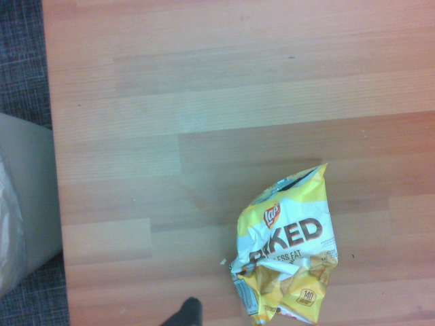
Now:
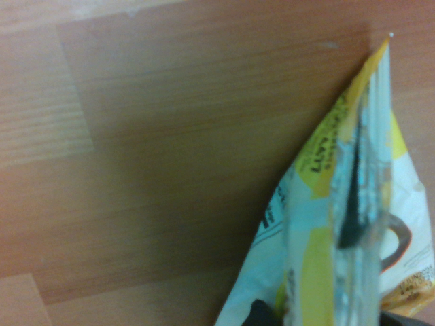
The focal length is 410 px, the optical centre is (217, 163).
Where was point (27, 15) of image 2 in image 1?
[170, 131]
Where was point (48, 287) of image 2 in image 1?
[156, 222]
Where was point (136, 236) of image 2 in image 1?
[189, 206]
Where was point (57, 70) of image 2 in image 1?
[175, 147]
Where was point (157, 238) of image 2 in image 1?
[197, 208]
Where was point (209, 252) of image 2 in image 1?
[215, 216]
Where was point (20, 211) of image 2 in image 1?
[153, 191]
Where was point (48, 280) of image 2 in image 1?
[156, 219]
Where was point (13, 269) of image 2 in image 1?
[145, 213]
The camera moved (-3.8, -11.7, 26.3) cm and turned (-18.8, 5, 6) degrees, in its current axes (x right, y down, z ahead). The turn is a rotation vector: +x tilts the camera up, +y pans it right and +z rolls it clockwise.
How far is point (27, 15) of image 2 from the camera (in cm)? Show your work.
In image 1: (170, 131)
Lens distortion: small
With the camera's turn undone = (170, 131) rotated by (18.8, -5, -6) degrees = (117, -7)
Disparity in x = 117 - 27 = 90 px
Pixels from centre = 117 - 217 = -100 px
Depth = (focal length × move right - pixels from centre × move ahead) / disparity = (410 × (-3.8) - (-100) × 26.3) / 90 = (-1558 - (-2630)) / 90 = 1072 / 90 = 11.9 cm
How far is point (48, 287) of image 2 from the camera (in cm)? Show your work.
In image 1: (156, 222)
Lens distortion: small
With the camera's turn undone = (156, 222) rotated by (18.8, -5, -6) degrees = (118, 94)
Disparity in y = 94 - 287 = -193 px
Pixels from centre = 94 - 163 = -69 px
Depth = (focal length × move down - pixels from centre × move ahead) / disparity = (410 × (-11.7) - (-69) × 26.3) / (-193) = (-4797 - (-1814.7)) / (-193) = -2982.3 / (-193) = 15.5 cm
